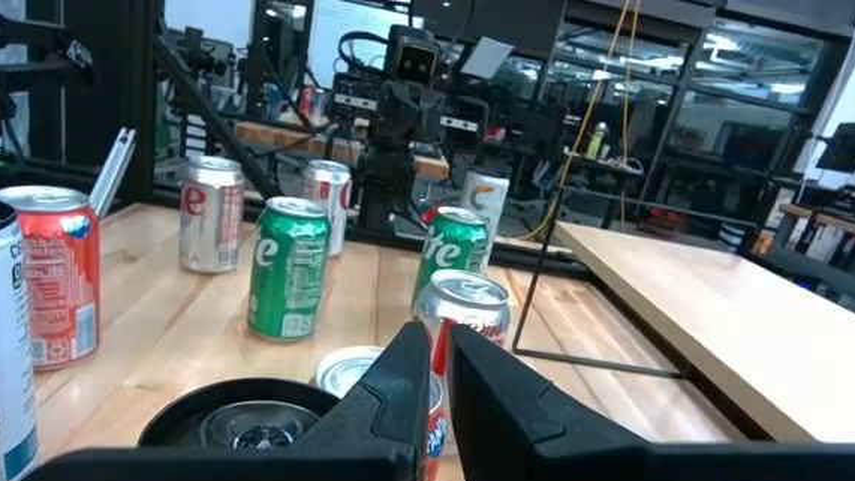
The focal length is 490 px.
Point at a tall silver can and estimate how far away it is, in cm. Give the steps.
Location: (213, 185)
Edge pixels: (206, 271), (215, 158)
Size in the image = sqrt((215 - 206)^2 + (271 - 158)^2) = 113 px
True size ≈ 12.4 cm
Depth = focal length * true size / size in the image = 490 * 12.4 / 113 = 53.8 cm
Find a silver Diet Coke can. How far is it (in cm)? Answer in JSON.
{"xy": [325, 174], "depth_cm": 62.3}
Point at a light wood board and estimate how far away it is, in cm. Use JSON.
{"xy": [779, 345], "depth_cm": 26.9}
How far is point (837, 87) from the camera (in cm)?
428.6
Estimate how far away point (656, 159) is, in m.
4.687
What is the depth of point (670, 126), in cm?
459.2
